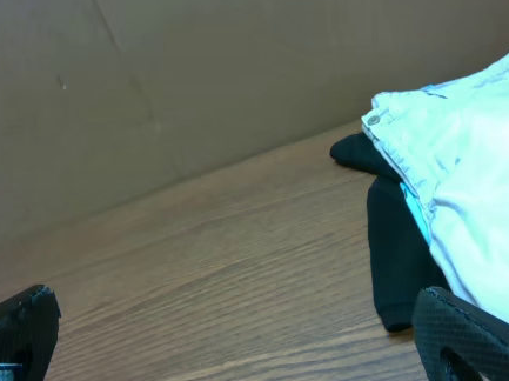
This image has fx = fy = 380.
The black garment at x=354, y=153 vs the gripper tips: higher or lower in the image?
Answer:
In the image, the black garment at x=354, y=153 appears higher than the gripper tips.
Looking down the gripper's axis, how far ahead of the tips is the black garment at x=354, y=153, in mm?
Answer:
The black garment at x=354, y=153 lies ahead of the gripper tips, along the gripper axis, by 383mm.
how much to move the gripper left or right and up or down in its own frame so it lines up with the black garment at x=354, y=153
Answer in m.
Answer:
Aligning the claw with the black garment at x=354, y=153 in the gripper frame takes 0.150m to the right and 0.115m down.
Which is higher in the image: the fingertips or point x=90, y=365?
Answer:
The fingertips are higher in the image.
